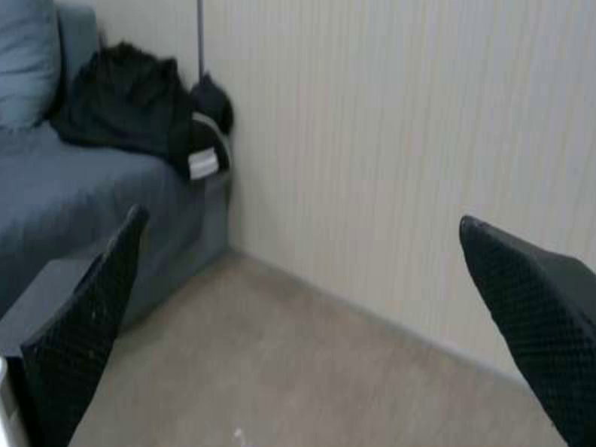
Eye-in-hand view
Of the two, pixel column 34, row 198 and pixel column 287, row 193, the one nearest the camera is pixel column 34, row 198.
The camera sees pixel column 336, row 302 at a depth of 93.6 centimetres.
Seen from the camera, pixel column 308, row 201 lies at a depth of 93.6 centimetres.
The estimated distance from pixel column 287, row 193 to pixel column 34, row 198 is 55.4 centimetres.
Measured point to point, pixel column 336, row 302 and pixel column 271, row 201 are 26.5 centimetres apart.
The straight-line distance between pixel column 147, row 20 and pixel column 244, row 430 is 94.7 centimetres.
